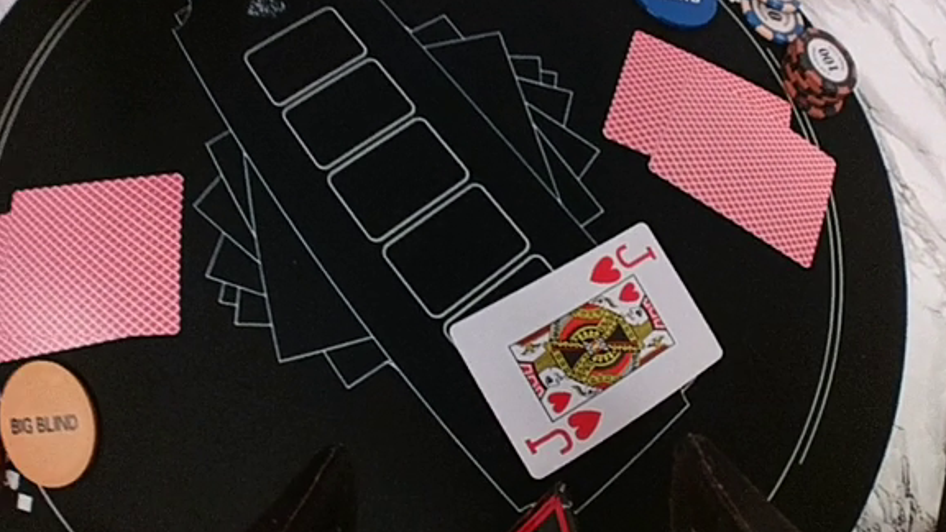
Input: Would a rightward sideways sweep of the gripper, in the camera's view, be the direction that could clip the red-backed card at pixel (91, 250)? Format: JSON
Output: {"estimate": "no"}
Input: Is the orange Big Blind disc lost if only the right half of the frame is kept? Format: JSON
Output: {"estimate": "yes"}
Input: If the orange Big Blind disc were pushed to the right in the image, would it end up nearer the photo's centre? Format: JSON
Output: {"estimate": "yes"}
